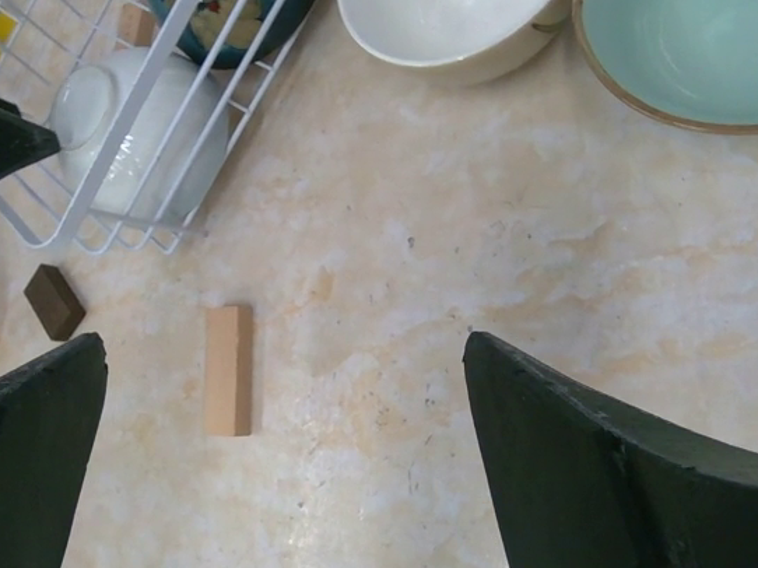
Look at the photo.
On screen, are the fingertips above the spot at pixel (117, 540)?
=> Yes.
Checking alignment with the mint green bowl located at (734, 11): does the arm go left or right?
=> Going by the photo, right.
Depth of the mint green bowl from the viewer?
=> About 24.8 cm.
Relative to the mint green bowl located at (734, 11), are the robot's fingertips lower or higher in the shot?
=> The robot's fingertips are lower in the shot.
